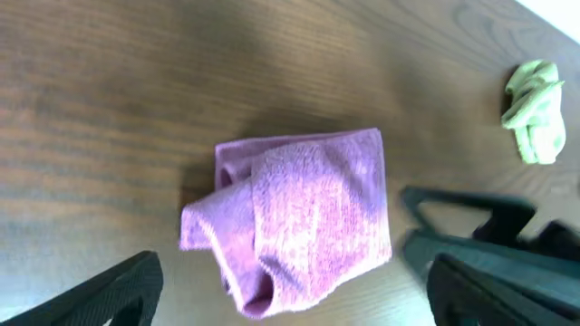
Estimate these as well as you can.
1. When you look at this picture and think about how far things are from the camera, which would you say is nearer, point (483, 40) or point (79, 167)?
Going with point (79, 167).
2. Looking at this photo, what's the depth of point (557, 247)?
Estimated at 155 mm.
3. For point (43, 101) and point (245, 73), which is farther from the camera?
Point (245, 73), it's more distant.
